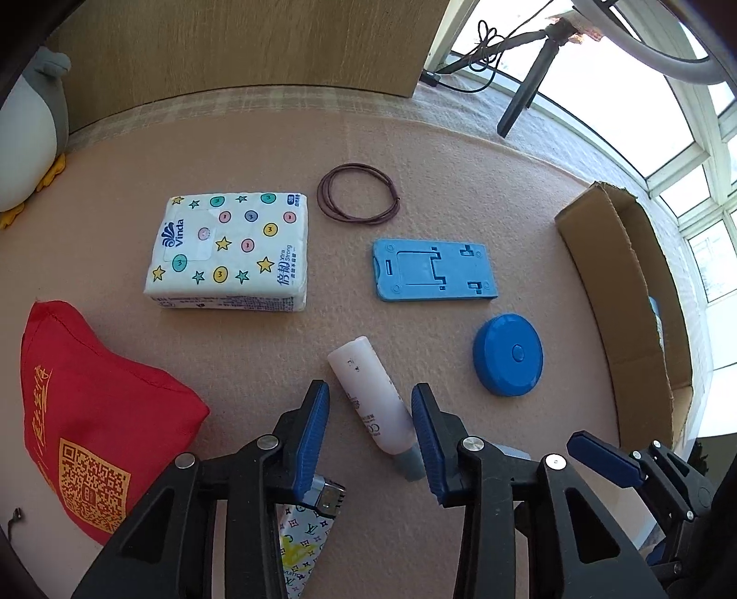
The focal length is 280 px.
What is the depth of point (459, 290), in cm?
15.7
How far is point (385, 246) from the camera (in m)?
0.154
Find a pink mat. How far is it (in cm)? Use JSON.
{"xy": [461, 160], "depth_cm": 20.8}
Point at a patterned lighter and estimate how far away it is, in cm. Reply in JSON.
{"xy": [306, 540], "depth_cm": 9.5}
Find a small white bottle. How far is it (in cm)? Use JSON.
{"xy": [368, 402], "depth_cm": 11.6}
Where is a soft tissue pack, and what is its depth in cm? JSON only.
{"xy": [230, 251], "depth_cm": 10.7}
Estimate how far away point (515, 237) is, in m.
0.196
